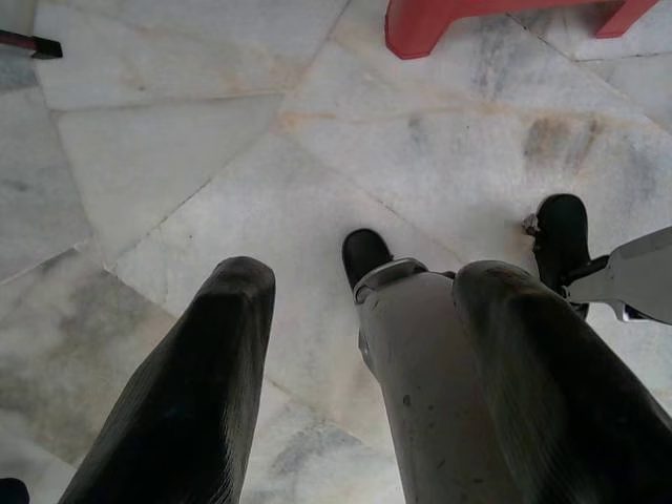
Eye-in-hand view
The marble-tiled floor @ (210, 158) lies at roughly 61.1 cm from the camera.
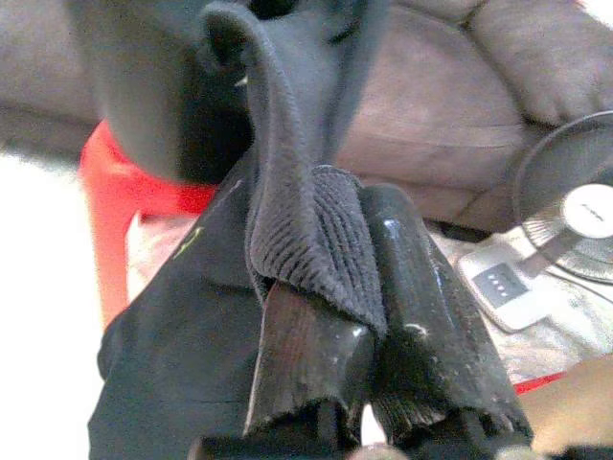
Pixel (545, 356) lies at roughly 95.0 cm from the camera.
